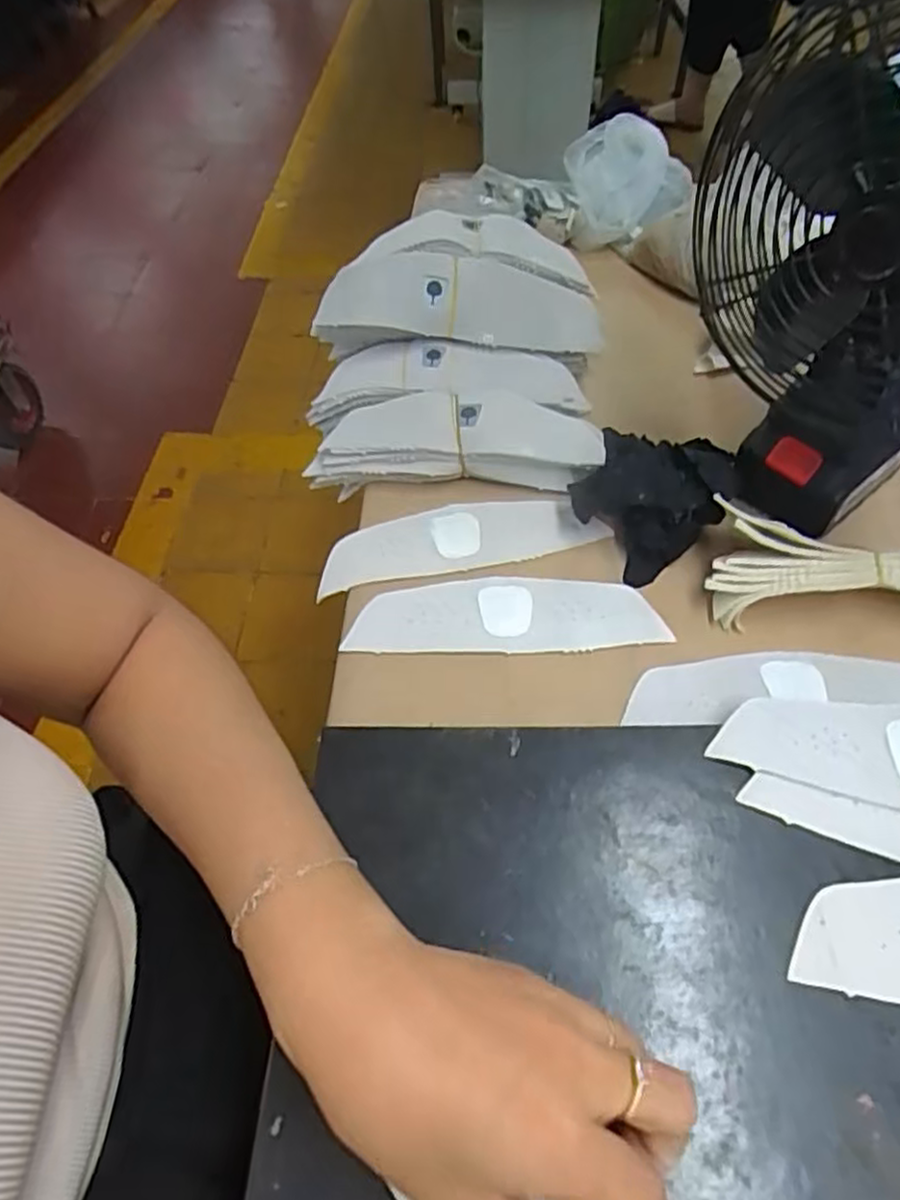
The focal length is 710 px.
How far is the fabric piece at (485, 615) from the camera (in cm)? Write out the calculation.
Endpoints: (346, 634), (673, 634)
True size: about 20.6 cm
Size in pixels = 673 - 346 = 327 px
Depth = focal length * true size / size in pixels = 710 * 20.6 / 327 = 44.7 cm
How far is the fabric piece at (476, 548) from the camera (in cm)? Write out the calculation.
Endpoints: (319, 582), (605, 524)
True size: about 20.1 cm
Size in pixels = sqrt((605 - 319)^2 + (582 - 524)^2) = 292 px
Depth = focal length * true size / size in pixels = 710 * 20.1 / 292 = 48.9 cm
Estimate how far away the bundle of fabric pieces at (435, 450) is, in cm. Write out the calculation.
Endpoints: (315, 452), (604, 446)
True size: about 21.0 cm
Size in pixels = sqrt((604 - 315)^2 + (452 - 446)^2) = 289 px
Depth = focal length * true size / size in pixels = 710 * 21.0 / 289 = 51.6 cm
